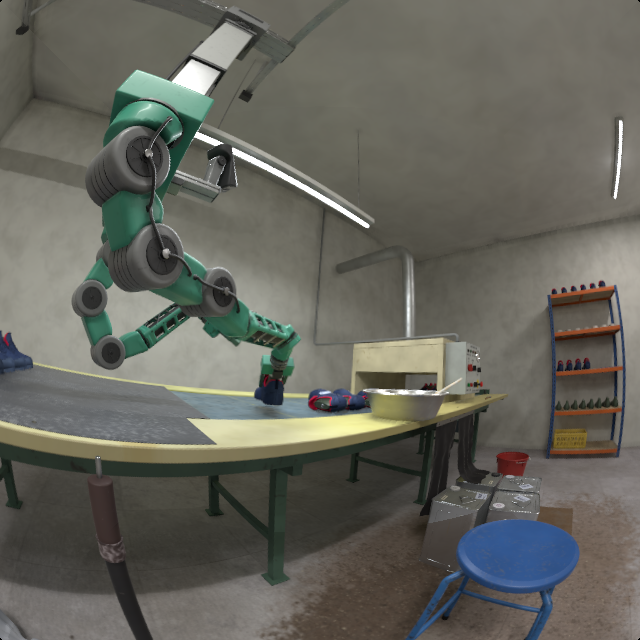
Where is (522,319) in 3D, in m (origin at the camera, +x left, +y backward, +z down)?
(-2.598, -2.818, -0.006)

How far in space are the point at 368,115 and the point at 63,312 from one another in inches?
103.92

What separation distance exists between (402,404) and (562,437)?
9.786 ft

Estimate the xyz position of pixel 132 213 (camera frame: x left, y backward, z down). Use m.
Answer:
(0.274, -0.310, -0.156)

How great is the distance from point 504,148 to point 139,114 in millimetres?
2625

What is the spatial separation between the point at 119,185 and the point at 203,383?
1.889 m

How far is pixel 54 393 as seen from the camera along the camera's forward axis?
17.88 inches

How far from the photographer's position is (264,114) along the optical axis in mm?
1702

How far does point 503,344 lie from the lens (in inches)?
116.90

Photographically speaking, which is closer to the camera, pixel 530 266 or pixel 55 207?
pixel 55 207

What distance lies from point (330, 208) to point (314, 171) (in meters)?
0.667

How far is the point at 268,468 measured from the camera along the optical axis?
708 millimetres

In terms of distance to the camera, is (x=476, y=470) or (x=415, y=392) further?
(x=476, y=470)

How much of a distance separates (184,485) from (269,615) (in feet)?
4.085

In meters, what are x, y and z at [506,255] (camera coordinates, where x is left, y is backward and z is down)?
(-2.589, -3.087, -0.895)

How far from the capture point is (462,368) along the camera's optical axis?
1.507 metres

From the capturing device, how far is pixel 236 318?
57.7 centimetres

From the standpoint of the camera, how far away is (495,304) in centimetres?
314.1

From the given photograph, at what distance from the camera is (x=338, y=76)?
1.335 m

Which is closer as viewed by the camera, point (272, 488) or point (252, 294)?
point (272, 488)

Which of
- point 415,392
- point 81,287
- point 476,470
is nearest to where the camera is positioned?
point 81,287

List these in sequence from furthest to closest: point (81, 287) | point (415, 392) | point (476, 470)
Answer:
point (476, 470) > point (415, 392) > point (81, 287)

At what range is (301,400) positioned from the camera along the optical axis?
155.7 centimetres
